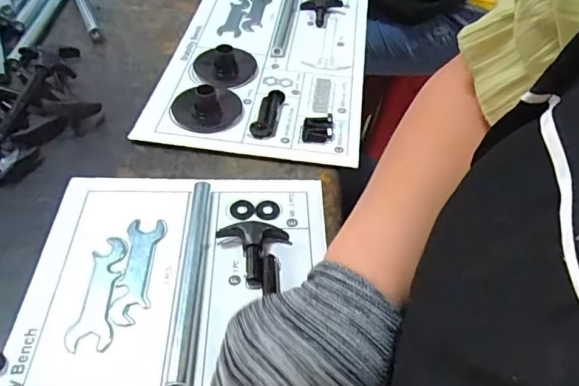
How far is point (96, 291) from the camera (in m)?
0.360
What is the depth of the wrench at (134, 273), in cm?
37.5
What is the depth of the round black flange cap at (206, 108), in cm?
49.8
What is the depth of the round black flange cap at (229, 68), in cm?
55.9
